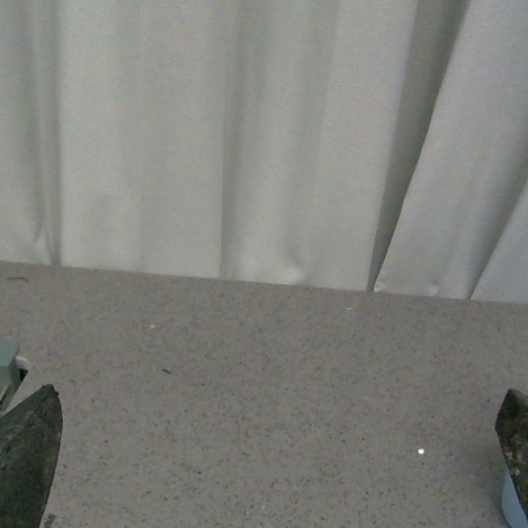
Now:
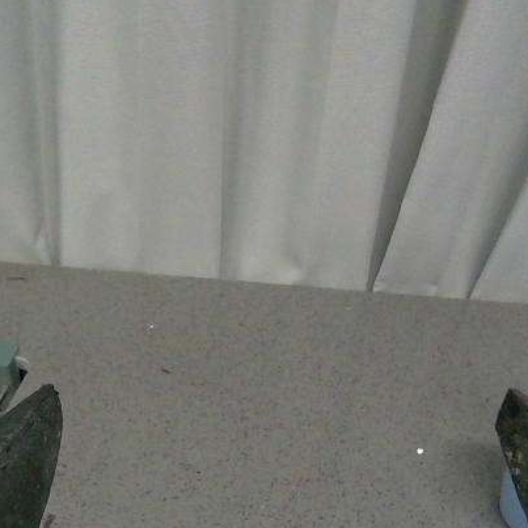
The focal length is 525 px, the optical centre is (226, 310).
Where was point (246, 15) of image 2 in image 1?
[248, 14]
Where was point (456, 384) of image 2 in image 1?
[457, 384]
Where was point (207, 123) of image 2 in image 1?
[208, 123]
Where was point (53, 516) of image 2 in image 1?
[53, 516]
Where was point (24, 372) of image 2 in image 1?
[24, 372]
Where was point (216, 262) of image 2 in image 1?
[217, 262]
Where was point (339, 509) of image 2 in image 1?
[340, 509]
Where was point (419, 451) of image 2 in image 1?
[420, 451]
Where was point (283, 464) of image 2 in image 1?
[284, 464]
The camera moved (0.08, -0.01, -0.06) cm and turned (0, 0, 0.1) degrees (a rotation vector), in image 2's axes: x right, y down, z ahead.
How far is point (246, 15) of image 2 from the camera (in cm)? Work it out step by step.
Match in image 1: (248, 14)
Lens distortion: small
Corrected for the turn = (248, 14) rotated by (0, 0, -0.1) degrees = (247, 14)
Shift in x = 247 - 246 = 1 px, too small to triangulate
Depth ≈ 50.0 cm
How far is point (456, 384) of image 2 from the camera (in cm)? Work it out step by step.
Match in image 1: (457, 384)
Lens distortion: small
Corrected for the turn = (457, 384) rotated by (0, 0, -0.1) degrees = (457, 384)
Shift in x = 457 - 456 = 1 px, too small to triangulate
Depth ≈ 52.6 cm
